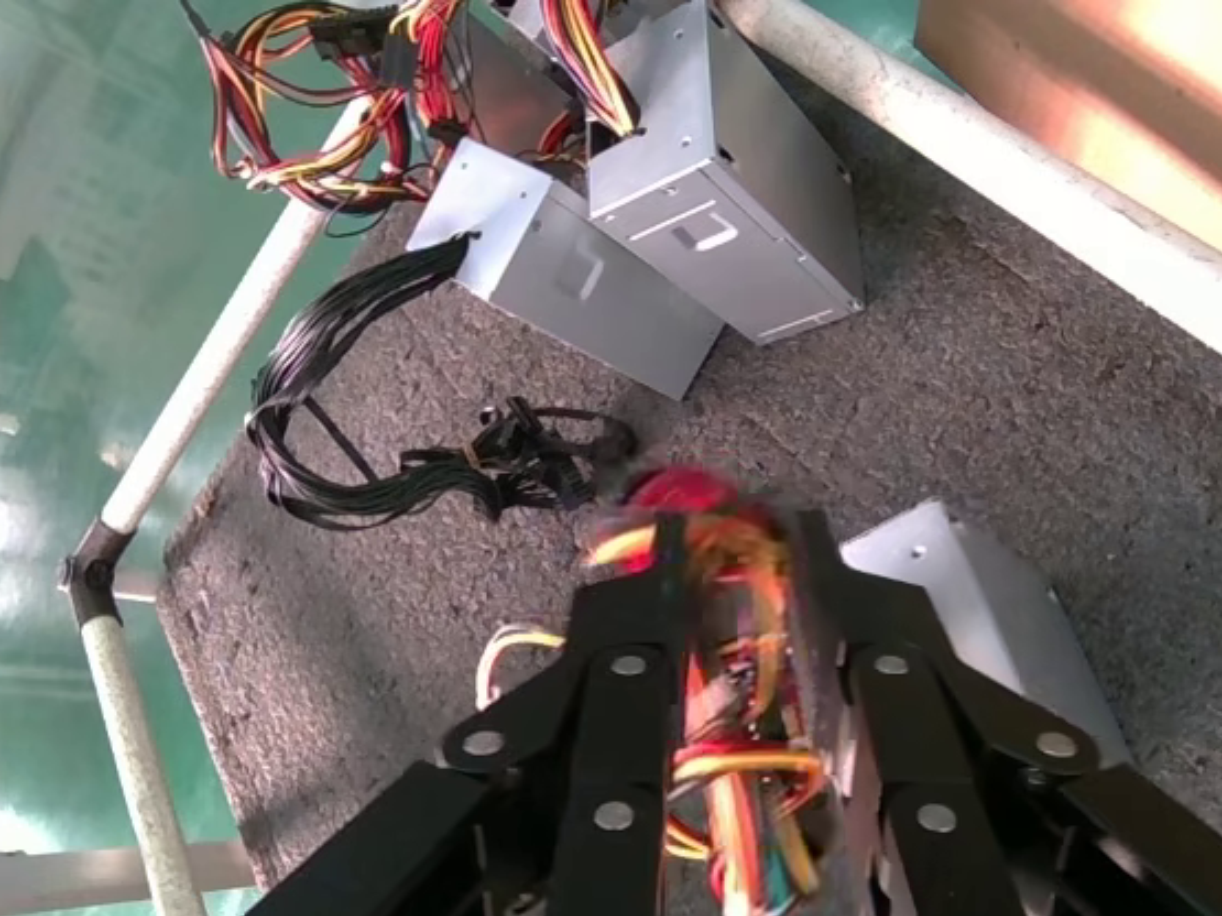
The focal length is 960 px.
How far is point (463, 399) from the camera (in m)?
0.678
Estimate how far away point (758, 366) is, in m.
0.537
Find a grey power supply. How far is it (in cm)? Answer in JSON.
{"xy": [721, 192], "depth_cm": 40.6}
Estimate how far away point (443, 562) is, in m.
0.656
